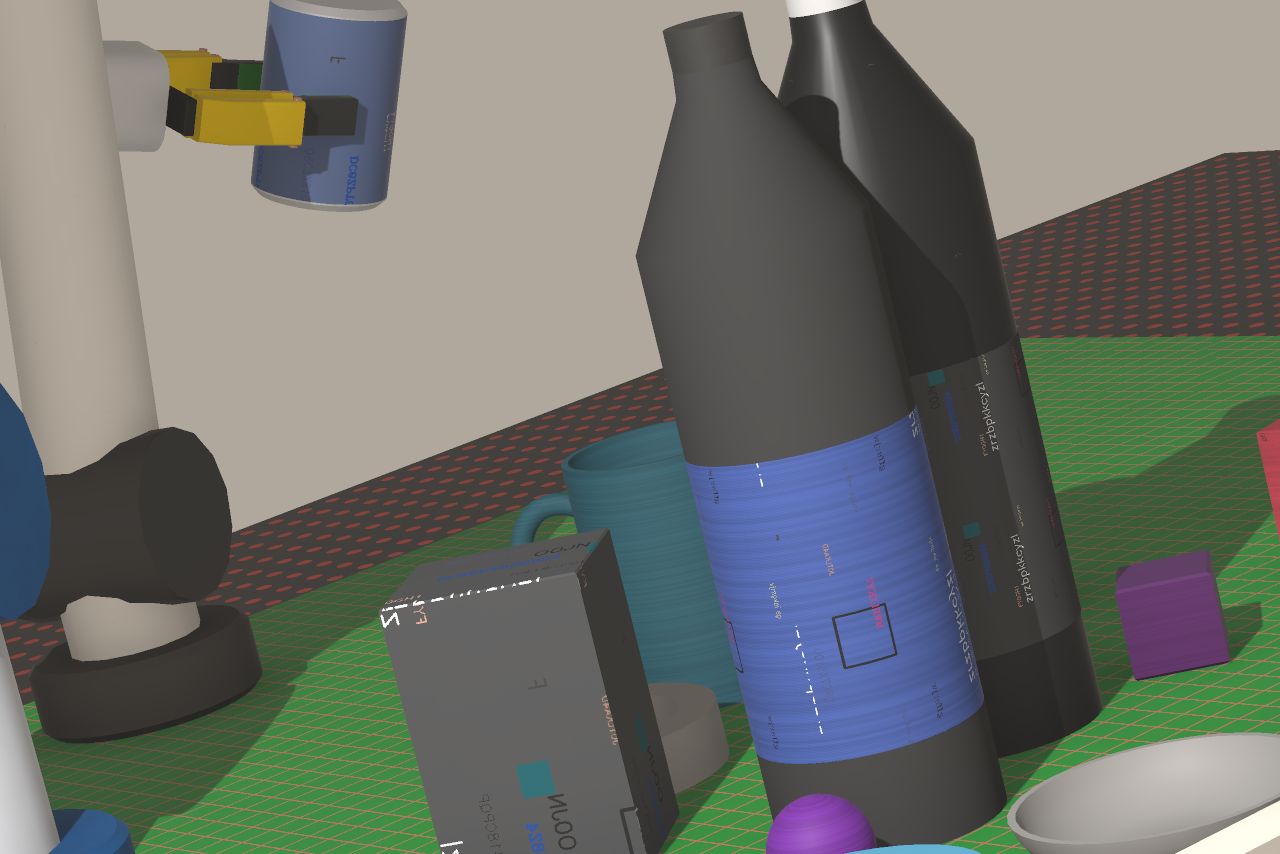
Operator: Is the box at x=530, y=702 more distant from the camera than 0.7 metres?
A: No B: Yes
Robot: B
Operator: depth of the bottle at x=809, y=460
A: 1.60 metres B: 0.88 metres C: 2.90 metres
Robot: A
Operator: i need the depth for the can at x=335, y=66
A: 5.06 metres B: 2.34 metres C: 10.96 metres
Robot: B
